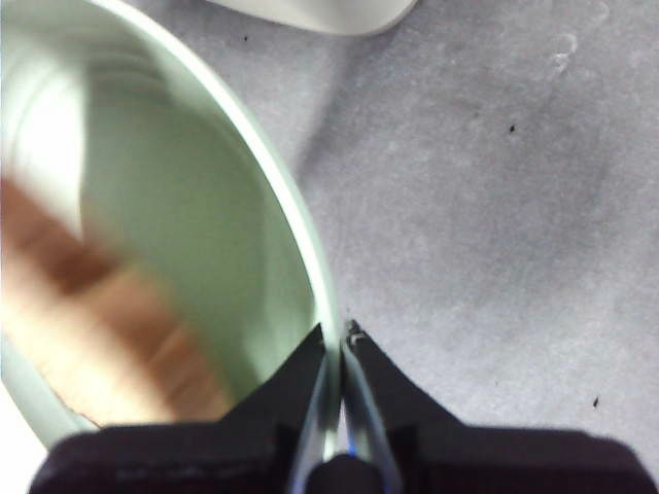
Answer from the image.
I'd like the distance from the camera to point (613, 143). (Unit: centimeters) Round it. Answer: Approx. 27 cm.
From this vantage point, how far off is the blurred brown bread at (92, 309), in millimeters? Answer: Approx. 171 mm.
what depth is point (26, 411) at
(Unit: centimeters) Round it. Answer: Approx. 20 cm.
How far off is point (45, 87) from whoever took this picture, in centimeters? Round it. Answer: Approx. 17 cm.
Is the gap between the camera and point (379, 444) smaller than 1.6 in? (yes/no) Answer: No.
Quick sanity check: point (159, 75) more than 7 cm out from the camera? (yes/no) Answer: Yes.
